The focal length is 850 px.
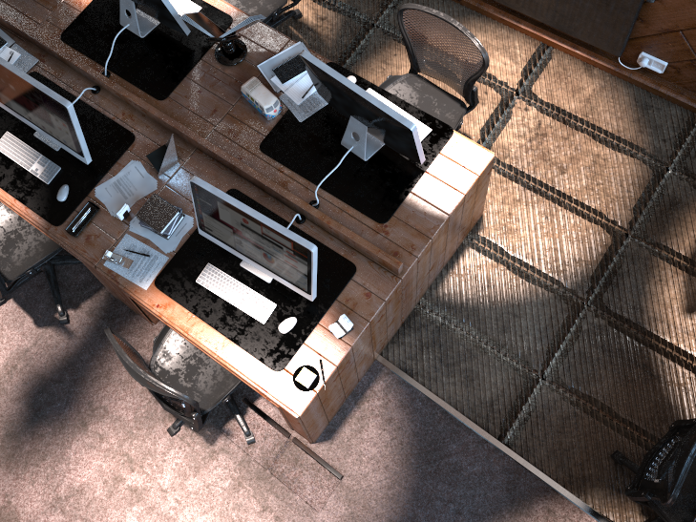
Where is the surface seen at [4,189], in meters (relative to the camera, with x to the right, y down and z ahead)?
(-1.92, -0.40, 4.63)

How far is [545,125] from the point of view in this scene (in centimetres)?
542

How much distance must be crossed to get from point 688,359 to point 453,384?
4.24 feet

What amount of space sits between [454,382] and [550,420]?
21.7 inches

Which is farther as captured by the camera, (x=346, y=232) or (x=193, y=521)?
(x=193, y=521)

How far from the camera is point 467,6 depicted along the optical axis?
579 centimetres

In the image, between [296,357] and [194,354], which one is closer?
[296,357]

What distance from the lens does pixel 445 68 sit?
15.8 feet

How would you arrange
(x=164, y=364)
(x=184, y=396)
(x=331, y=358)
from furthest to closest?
(x=164, y=364), (x=331, y=358), (x=184, y=396)

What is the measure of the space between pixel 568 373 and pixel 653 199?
1.21 m

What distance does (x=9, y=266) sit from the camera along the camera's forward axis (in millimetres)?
4764

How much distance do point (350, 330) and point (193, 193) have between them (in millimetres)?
1026

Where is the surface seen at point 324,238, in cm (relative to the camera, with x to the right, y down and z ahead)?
(-13, -12, 441)

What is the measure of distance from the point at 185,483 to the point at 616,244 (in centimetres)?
285

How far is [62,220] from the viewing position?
4.53 metres

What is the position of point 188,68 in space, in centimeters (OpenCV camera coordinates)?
(-92, -112, 485)

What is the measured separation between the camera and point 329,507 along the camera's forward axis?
4.61 metres

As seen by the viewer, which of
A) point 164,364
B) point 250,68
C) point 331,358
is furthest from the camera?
point 250,68

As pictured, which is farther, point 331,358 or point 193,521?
point 193,521

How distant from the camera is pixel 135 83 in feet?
15.9

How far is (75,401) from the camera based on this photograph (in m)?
4.91

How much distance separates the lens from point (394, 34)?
18.9 feet

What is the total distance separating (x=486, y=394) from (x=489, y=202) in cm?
119
